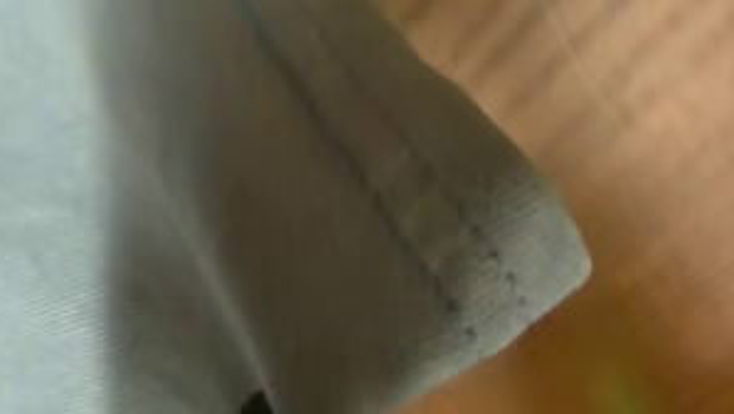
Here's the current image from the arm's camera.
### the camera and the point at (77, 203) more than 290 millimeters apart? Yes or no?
No.

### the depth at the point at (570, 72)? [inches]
7 inches.

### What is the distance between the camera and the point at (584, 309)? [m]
0.21 meters.

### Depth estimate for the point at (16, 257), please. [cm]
18 centimeters.

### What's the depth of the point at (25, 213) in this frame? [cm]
17 centimeters.

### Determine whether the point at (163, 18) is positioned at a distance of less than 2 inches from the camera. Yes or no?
No.

